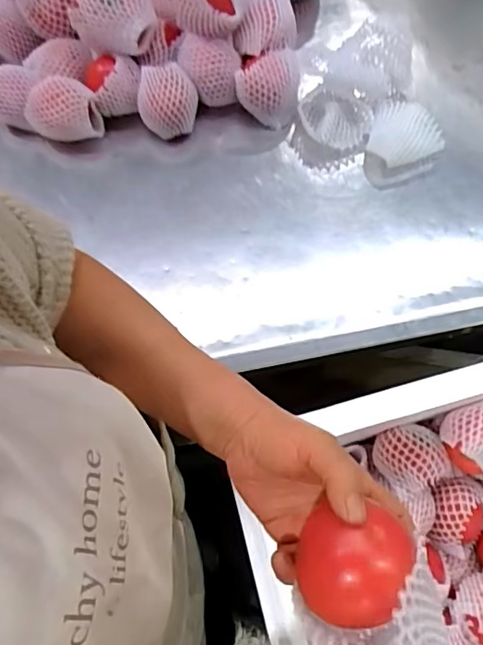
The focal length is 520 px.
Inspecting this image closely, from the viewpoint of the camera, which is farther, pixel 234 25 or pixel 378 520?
pixel 234 25

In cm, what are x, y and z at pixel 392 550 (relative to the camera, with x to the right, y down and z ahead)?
(8.8, 13.2, 30.2)

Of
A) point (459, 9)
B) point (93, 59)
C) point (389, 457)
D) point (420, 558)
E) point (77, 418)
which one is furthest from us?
point (459, 9)

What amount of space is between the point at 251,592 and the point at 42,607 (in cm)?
105.5

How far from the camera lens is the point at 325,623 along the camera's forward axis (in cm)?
30.2

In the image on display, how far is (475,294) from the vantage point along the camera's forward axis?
58.5cm

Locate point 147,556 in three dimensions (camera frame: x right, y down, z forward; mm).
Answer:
(-56, 140, 311)

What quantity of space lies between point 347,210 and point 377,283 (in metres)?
0.103

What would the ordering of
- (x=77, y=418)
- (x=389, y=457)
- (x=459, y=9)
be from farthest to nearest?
(x=459, y=9) > (x=389, y=457) > (x=77, y=418)

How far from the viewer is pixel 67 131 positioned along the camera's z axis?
2.090ft

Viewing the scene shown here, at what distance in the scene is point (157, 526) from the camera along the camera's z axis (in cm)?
33.0

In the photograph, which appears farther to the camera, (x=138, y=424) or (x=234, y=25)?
(x=234, y=25)

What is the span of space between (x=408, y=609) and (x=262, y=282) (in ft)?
1.202

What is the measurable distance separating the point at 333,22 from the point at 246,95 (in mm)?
206

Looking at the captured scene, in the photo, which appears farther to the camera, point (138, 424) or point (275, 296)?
point (275, 296)

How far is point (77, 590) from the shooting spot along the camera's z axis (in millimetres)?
240

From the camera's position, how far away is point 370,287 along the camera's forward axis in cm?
58.1

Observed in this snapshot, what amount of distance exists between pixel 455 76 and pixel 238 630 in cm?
108.7

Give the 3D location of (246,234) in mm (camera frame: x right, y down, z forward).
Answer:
(6, -102, 602)

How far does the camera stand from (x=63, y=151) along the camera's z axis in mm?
677

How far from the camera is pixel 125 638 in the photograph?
0.281 metres

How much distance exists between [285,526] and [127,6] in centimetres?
57.2

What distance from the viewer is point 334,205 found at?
0.628 metres
